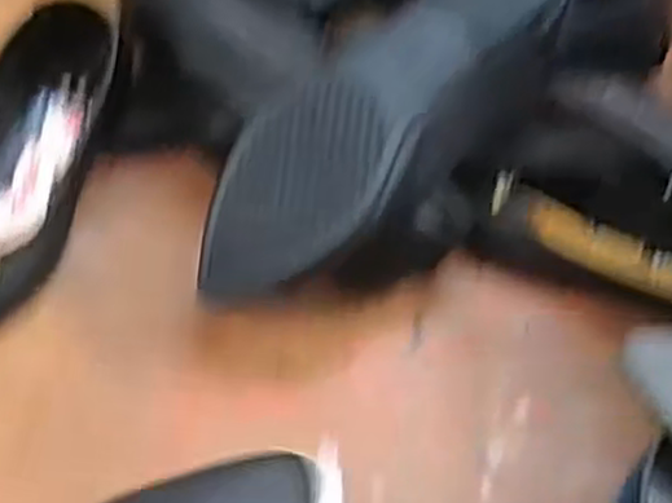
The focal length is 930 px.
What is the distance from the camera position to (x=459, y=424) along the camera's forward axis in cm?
49.3

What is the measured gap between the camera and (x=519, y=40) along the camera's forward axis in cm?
49.2

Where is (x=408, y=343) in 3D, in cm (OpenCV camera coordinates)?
(4.0, 5.1, 51.9)

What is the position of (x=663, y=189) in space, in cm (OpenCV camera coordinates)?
(18.0, -3.4, 54.2)

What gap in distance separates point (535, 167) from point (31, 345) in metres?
0.298

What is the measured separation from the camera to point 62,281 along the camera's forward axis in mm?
520

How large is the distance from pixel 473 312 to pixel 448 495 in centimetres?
11.3

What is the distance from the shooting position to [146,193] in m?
0.552

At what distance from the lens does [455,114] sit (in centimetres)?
49.0

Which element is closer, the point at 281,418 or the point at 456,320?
the point at 281,418

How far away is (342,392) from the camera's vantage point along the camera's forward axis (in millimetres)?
496

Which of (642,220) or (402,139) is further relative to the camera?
(642,220)

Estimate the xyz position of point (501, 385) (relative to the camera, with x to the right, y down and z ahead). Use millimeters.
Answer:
(88, 73, 510)

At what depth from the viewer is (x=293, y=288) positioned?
1.722ft

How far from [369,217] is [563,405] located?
150mm

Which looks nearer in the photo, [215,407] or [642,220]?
[215,407]

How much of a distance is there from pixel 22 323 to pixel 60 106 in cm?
14.4

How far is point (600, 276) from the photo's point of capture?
57.0 cm

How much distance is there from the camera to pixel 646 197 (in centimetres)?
54.7

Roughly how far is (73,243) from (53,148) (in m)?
0.066

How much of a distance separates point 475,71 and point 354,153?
0.074 m
